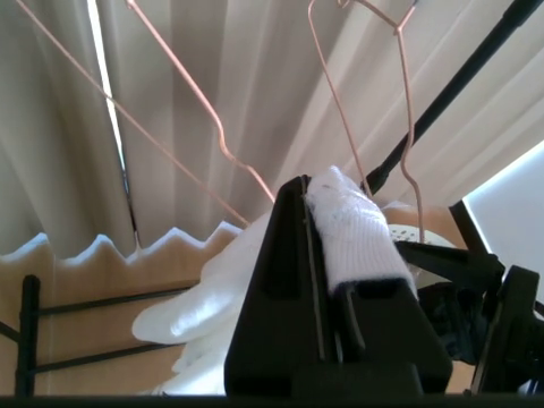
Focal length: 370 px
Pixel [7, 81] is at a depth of 65.1 centimeters.
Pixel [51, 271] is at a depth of 118.6 centimeters.
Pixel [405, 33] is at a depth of 69.0 centimeters.
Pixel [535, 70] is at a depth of 91.7 centimeters.
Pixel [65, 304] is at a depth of 114.5 centimeters.
